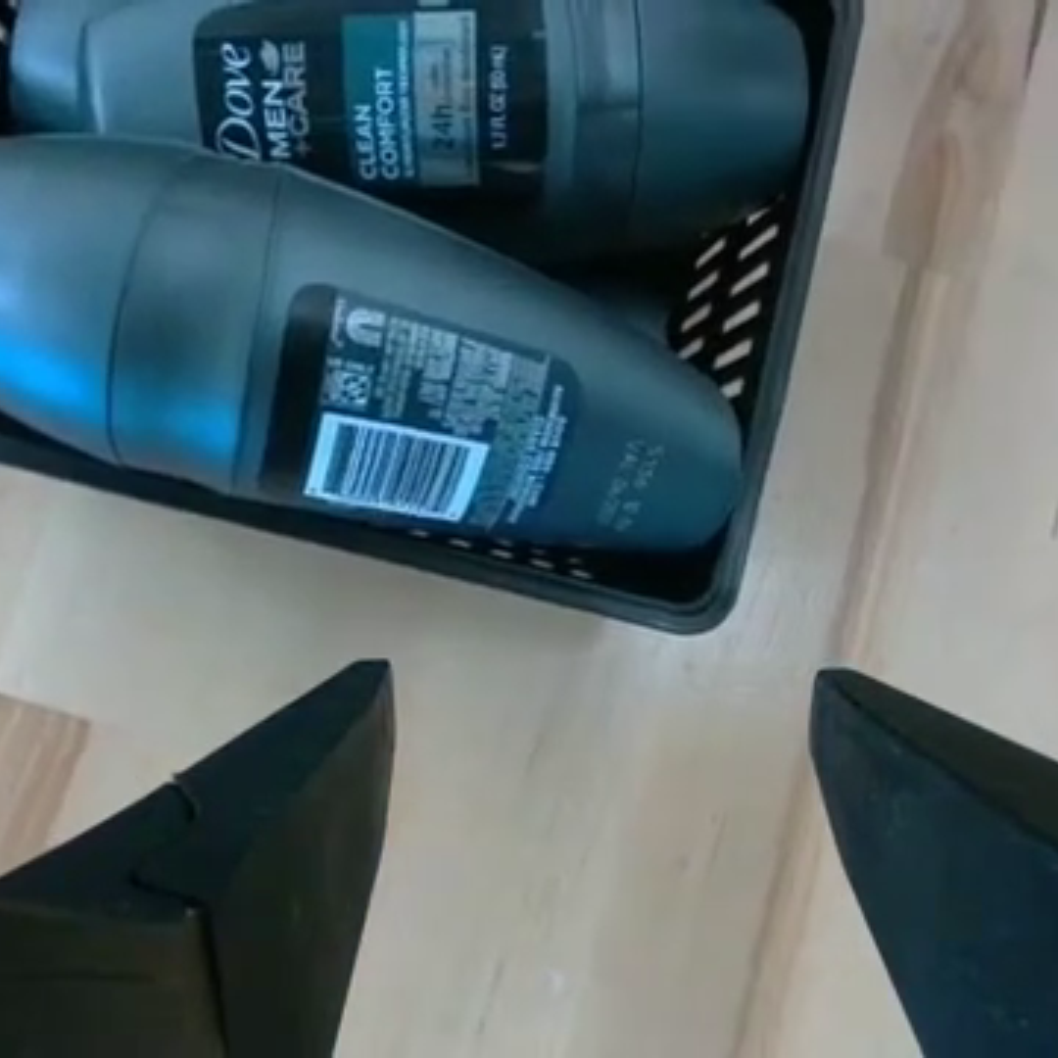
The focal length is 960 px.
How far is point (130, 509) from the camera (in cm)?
20.5
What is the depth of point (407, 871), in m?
0.198
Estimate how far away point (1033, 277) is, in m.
0.218
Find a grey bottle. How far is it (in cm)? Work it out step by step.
Location: (195, 310)
Opposite edges: (289, 503), (355, 195)
Apparent size = √((355 − 289)² + (503 − 195)²) = 315 px
Real size ≈ 4.3 cm
Depth = focal length × real size / apparent size = 960 × 4.3 / 315 = 13.1 cm
